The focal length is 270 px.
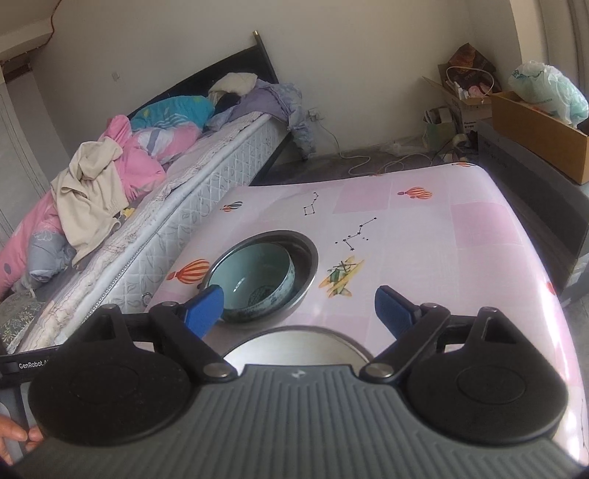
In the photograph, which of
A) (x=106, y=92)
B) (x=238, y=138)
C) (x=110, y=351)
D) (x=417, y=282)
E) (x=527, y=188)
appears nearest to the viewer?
(x=110, y=351)

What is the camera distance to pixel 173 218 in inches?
32.81

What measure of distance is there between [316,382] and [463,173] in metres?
0.51

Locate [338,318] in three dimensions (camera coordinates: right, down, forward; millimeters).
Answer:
(47, 109, 308)

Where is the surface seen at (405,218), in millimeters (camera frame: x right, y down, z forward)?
(164, -9, 404)

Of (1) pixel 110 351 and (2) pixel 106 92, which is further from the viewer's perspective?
(2) pixel 106 92

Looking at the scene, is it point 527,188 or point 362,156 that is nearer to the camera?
point 527,188

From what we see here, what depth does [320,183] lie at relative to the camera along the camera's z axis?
23.56 inches

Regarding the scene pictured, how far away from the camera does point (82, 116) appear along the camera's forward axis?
226.2 cm

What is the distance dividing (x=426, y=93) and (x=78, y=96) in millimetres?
3402

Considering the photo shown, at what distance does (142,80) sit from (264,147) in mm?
1504

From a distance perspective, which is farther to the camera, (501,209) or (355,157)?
(355,157)

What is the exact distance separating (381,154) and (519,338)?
1.70 m

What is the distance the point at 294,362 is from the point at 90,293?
0.59 metres

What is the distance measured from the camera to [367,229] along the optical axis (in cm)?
41.7

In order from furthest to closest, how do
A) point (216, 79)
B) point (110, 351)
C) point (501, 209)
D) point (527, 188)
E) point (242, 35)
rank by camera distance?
point (216, 79) > point (242, 35) > point (527, 188) > point (501, 209) > point (110, 351)

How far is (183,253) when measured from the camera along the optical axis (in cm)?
53.8

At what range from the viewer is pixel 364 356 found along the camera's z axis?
8.65 inches

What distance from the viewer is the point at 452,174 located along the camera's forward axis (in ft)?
1.47

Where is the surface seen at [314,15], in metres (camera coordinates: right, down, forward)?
(0.095, -1.291, 1.343)

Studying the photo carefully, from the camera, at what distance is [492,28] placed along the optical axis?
0.83m

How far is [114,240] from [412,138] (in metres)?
1.66

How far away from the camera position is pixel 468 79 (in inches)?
43.66
